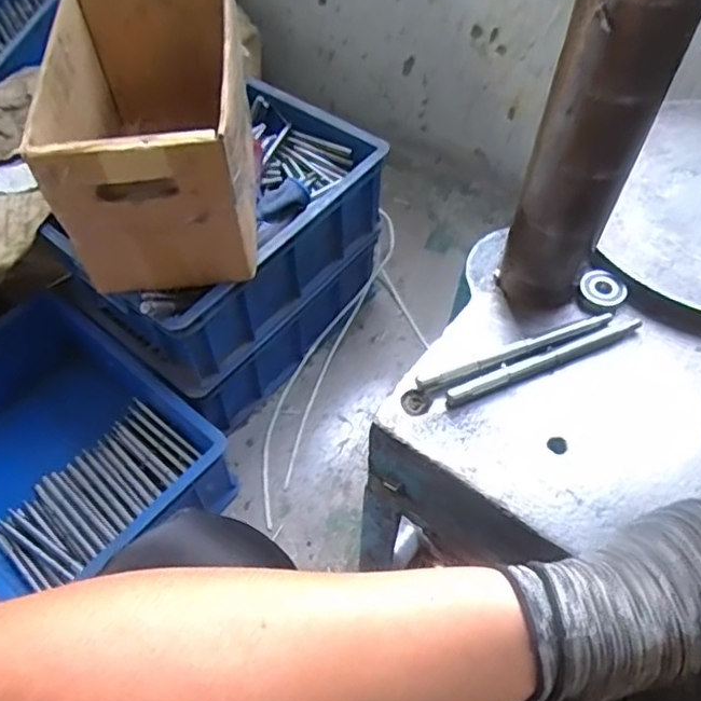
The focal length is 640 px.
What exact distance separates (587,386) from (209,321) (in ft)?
1.423

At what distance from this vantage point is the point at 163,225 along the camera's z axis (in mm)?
665

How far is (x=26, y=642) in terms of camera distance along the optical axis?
0.827 ft

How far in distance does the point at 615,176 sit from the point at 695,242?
14.9cm

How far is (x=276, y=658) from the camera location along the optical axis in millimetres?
261

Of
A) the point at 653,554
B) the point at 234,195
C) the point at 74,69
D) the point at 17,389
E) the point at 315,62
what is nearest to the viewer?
the point at 653,554

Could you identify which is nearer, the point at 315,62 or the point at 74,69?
the point at 74,69

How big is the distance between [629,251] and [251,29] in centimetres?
96.6

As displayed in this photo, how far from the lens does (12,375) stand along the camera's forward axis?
924 mm

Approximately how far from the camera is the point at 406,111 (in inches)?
49.32

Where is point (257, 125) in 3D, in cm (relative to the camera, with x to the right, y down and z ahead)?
(-13.9, -33.3, 94.5)

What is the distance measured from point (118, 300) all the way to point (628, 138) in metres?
0.563

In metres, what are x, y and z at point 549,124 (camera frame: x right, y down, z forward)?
(0.124, -0.141, 0.406)

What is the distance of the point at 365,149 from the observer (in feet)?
2.831

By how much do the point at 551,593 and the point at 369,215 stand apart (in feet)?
2.344

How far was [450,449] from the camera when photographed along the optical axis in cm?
44.7

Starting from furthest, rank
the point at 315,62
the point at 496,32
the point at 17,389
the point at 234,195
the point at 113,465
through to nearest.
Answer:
the point at 315,62
the point at 496,32
the point at 17,389
the point at 113,465
the point at 234,195

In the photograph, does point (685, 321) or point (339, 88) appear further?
point (339, 88)

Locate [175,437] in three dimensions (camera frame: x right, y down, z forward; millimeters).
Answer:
(-238, 118, 852)

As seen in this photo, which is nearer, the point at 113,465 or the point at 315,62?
the point at 113,465

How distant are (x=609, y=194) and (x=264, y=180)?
1.883 ft

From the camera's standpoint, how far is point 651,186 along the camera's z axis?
56.2 cm

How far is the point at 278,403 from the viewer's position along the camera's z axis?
0.963 meters
